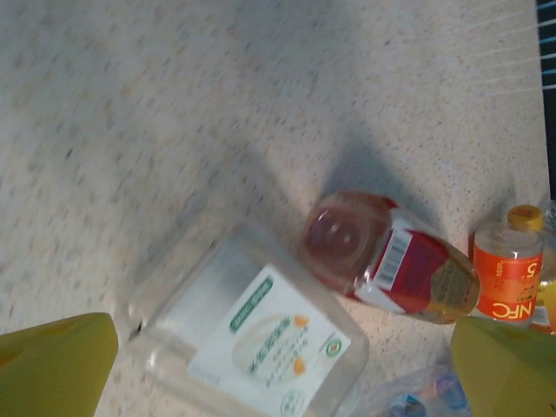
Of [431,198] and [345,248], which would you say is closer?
[345,248]

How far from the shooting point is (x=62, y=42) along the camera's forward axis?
0.486 ft

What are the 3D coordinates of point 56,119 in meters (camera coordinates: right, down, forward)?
(-0.100, -0.040, 0.151)

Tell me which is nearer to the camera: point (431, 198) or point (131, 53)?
point (131, 53)

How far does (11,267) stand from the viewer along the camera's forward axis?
15.0 centimetres

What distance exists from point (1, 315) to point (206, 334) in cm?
9.3

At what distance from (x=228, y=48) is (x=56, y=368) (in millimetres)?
172

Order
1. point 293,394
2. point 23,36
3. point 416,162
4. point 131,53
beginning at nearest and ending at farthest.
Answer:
point 23,36 < point 131,53 < point 293,394 < point 416,162

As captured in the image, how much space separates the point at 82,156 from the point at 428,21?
0.28 metres

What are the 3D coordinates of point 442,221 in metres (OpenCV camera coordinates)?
(0.163, 0.013, 0.333)

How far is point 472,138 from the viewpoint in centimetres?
33.9

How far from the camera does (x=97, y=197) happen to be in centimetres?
16.5

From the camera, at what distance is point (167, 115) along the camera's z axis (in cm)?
17.7

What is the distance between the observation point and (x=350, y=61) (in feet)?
0.78

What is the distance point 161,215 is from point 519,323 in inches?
14.51

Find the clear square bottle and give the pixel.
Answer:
(261, 343)

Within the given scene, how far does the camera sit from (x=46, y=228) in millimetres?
155

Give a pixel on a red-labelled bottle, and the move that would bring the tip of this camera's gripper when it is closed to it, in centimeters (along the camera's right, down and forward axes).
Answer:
(391,266), offset (6.4, -0.1, 10.1)

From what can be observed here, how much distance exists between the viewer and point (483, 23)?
320mm
